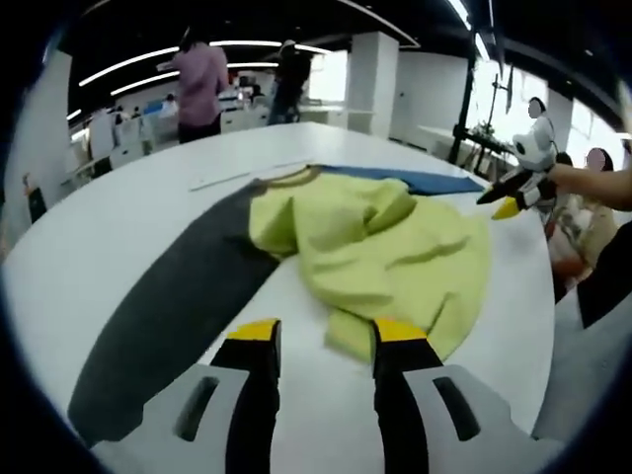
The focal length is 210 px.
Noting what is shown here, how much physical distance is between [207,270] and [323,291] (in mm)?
116

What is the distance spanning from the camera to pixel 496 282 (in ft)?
0.599

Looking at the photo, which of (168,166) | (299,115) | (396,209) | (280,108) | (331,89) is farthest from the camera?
(331,89)

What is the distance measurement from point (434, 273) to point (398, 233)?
70 mm

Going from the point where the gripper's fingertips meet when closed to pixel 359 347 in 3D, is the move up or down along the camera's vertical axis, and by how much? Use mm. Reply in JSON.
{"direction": "down", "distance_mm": 31}

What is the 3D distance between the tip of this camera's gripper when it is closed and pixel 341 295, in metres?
0.024

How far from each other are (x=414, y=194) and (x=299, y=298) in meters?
0.284

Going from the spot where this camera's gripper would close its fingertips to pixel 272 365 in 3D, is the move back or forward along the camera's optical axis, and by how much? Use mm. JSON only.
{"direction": "back", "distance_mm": 51}

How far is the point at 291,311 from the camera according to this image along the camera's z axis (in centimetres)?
15.6

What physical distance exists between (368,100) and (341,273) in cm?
460.5

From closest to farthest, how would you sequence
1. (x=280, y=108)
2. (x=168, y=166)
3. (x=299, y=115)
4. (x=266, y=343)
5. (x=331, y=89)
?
(x=266, y=343)
(x=168, y=166)
(x=280, y=108)
(x=299, y=115)
(x=331, y=89)

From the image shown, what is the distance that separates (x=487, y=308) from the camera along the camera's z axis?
0.156 metres

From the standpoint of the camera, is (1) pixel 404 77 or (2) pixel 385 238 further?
(1) pixel 404 77

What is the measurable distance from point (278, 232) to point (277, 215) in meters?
0.017

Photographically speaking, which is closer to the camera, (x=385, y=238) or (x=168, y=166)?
(x=385, y=238)

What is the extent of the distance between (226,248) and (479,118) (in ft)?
16.136

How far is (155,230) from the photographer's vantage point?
222mm

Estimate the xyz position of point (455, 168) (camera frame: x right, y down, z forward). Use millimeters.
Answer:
(423, -207, 561)

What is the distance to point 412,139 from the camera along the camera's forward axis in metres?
4.324

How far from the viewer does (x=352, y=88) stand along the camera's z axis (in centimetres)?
386.5

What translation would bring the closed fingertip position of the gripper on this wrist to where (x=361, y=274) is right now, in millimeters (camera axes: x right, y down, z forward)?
(31, -18, 36)

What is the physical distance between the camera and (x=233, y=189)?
0.327 metres

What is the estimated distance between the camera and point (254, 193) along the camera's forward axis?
0.999 feet

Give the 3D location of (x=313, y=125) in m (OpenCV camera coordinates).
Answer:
(-0.058, -0.535, 0.959)

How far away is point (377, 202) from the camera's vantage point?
258 millimetres

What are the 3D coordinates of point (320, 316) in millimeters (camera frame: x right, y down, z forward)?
(-4, 65, 153)

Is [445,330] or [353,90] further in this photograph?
[353,90]
